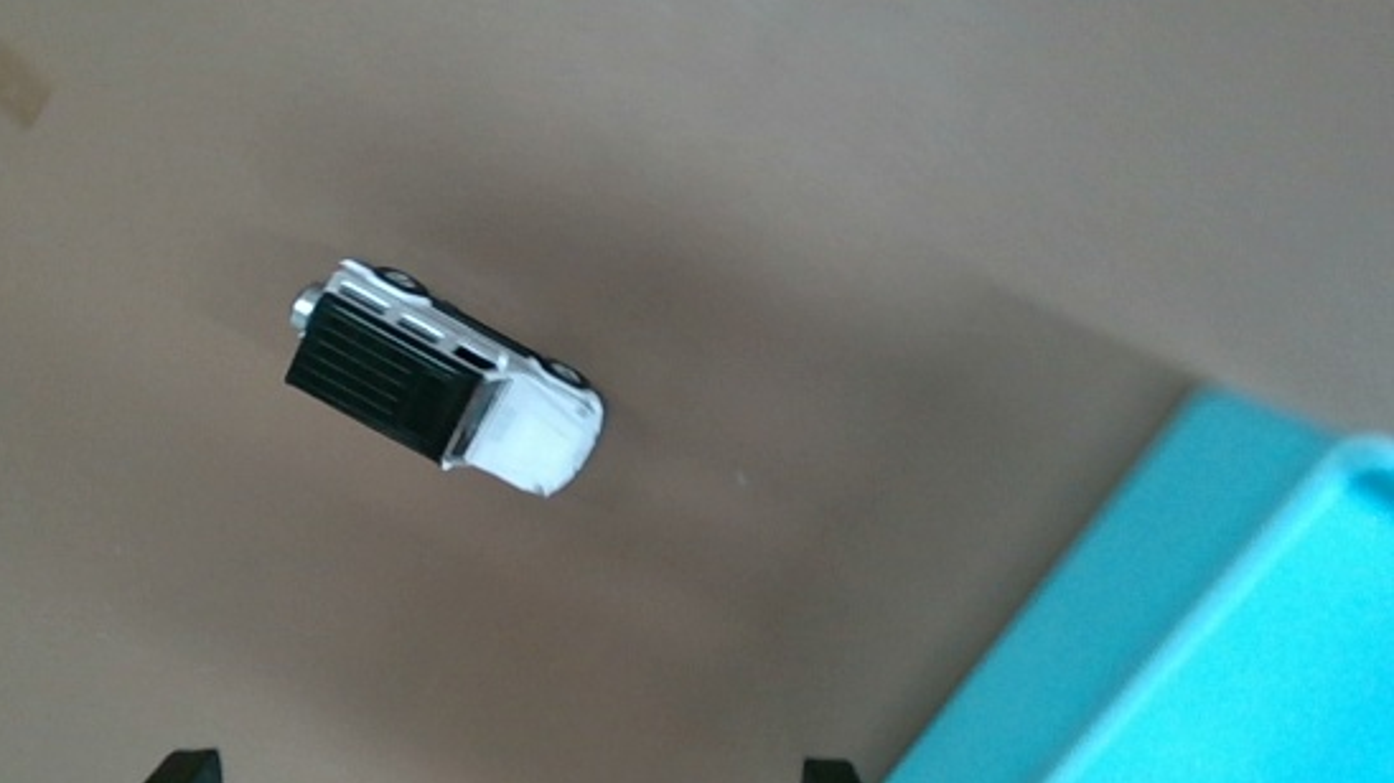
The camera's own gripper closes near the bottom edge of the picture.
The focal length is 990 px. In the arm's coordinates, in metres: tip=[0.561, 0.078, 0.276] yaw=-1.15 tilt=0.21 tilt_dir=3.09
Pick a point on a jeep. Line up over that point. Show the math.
Jeep: pixel (441, 382)
Spot straight below the gripper: (615, 371)
Gap right in the picture ≈ -0.062 m
Gap up in the picture ≈ 0.011 m
Picture right, in the arm's axes = (cos(yaw), sin(yaw)) = (cos(-1.15), sin(-1.15)) = (0.408, -0.913)
Picture up, in the arm's axes = (-sin(yaw), cos(yaw)) = (0.913, 0.408)
Move = gap right × picture right + gap up × picture up = -0.062 × (0.408, -0.913) + 0.011 × (0.913, 0.408) = (-0.015, 0.061) m
Goal = tip + move = (0.561, 0.078) + (-0.015, 0.061) = (0.546, 0.139) m
Distance to move = √((-0.015)² + 0.061²) = 0.063 m
Lined up before moving (within 0.02 m)? 0.063 ≥ 0.02, so no
